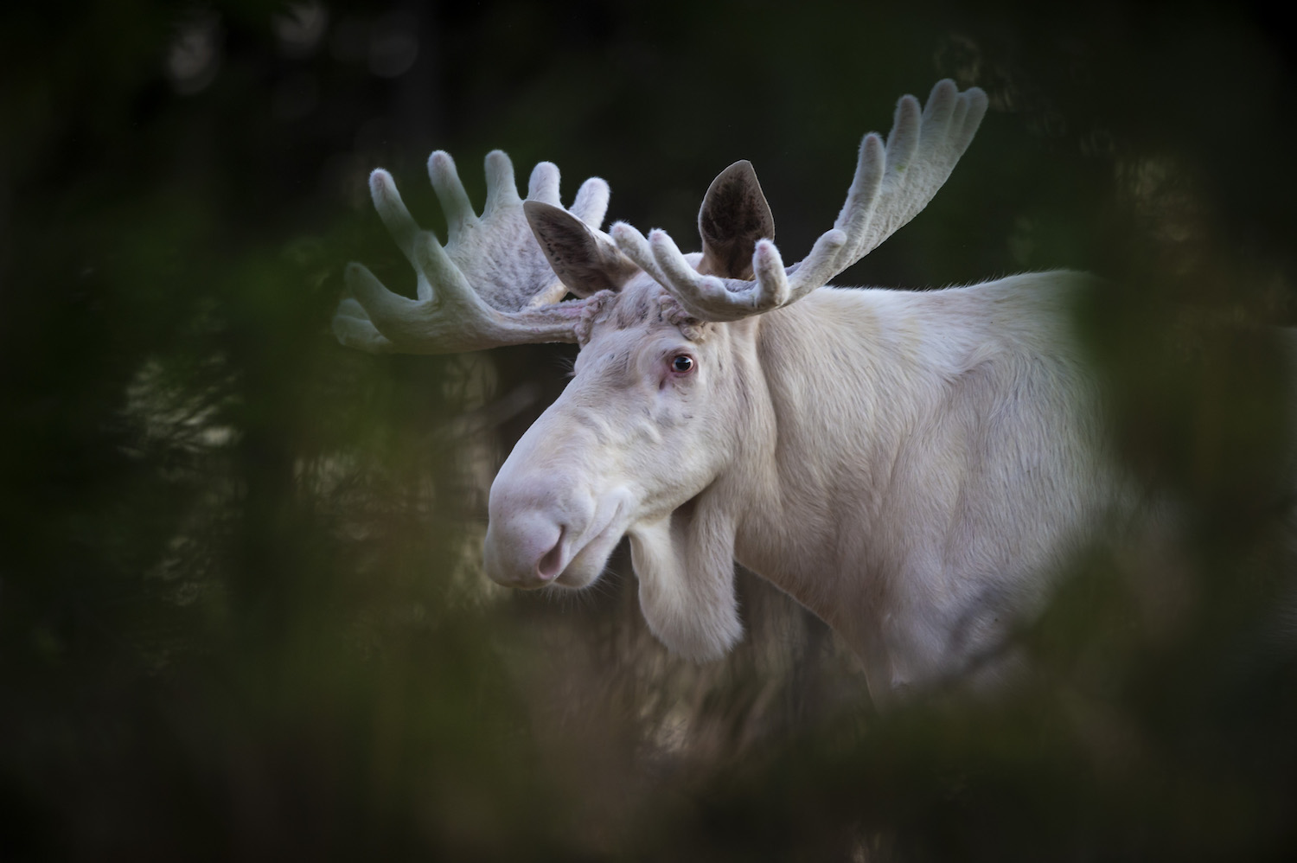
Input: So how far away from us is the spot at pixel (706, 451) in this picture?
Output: About 9.1 feet.
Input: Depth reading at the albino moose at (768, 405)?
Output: About 9.4 feet.
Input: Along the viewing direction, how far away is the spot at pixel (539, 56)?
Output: About 12.1 feet.
